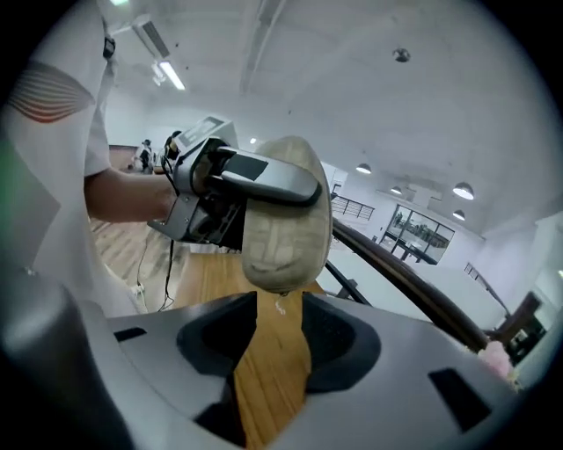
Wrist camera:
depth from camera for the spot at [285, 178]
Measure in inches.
~4.3 inches
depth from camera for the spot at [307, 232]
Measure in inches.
~4.5 inches
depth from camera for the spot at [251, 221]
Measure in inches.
~4.9 inches
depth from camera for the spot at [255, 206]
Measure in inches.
~4.9 inches
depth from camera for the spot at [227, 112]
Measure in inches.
~117.0 inches
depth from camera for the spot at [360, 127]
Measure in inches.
~118.4 inches
